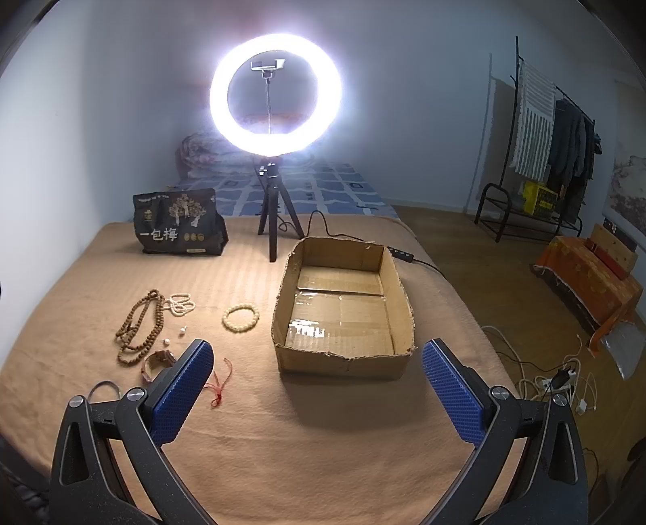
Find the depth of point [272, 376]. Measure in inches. 11.7 in.
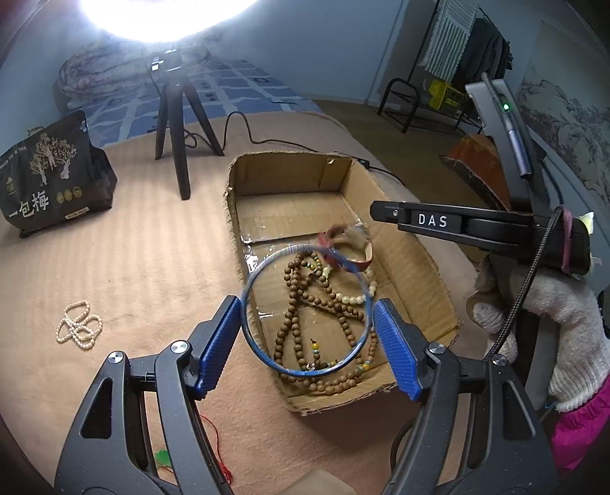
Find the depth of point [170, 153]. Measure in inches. 13.7 in.
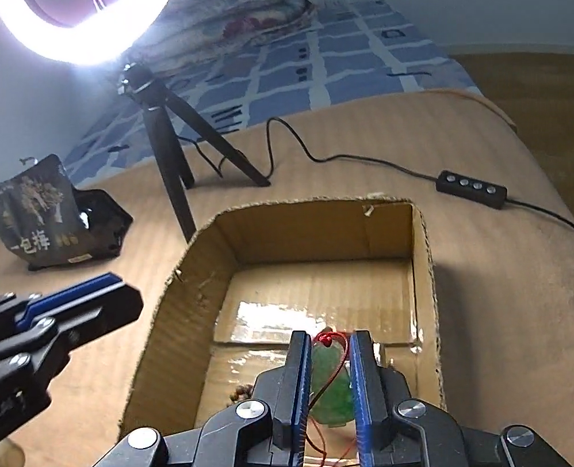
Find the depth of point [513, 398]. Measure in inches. 6.9 in.
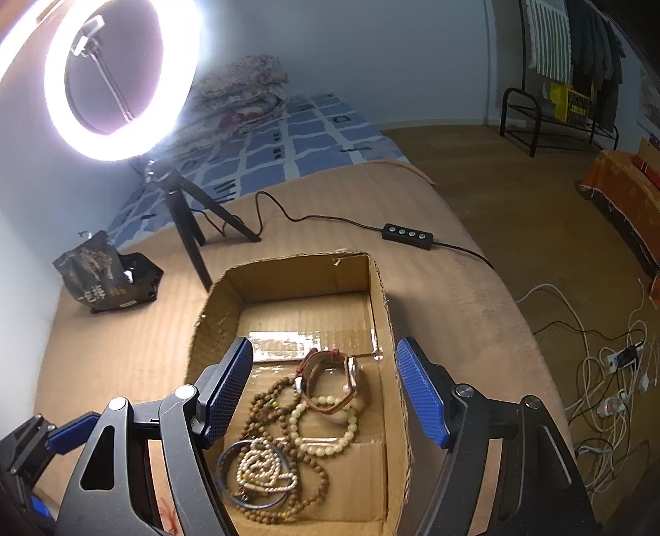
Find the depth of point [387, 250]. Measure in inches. 12.8 in.
